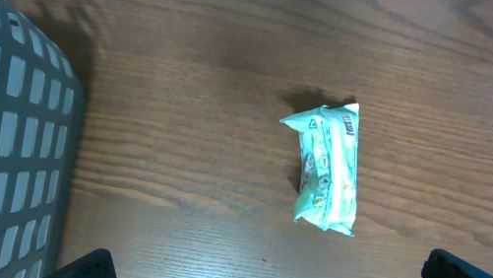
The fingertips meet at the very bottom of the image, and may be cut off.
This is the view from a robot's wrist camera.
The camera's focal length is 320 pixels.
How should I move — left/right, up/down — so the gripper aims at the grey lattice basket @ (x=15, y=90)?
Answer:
left by 14.9cm, up by 2.4cm
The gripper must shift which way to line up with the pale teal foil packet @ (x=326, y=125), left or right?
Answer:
right
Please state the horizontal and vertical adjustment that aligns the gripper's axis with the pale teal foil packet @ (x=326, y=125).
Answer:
right by 5.4cm, down by 2.9cm
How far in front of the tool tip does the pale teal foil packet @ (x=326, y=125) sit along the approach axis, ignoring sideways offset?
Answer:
approx. 19.6cm
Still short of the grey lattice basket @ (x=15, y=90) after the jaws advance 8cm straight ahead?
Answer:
yes
